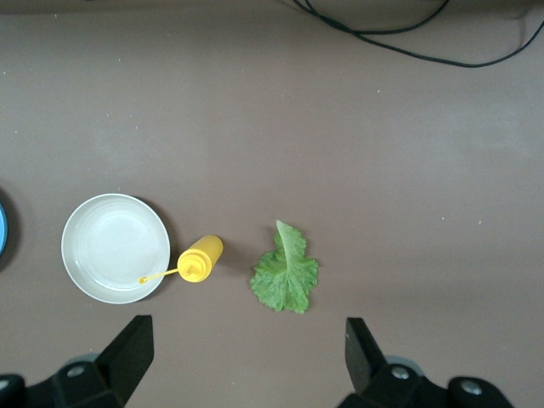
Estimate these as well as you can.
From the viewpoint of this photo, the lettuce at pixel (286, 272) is 57.3 cm away.
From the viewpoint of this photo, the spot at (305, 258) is 58.5 cm away.
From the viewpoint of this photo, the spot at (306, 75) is 56.9 cm away.
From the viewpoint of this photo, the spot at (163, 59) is 57.8 cm away.
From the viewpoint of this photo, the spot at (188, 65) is 57.7 cm away.
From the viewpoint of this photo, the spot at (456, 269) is 58.0 cm away.
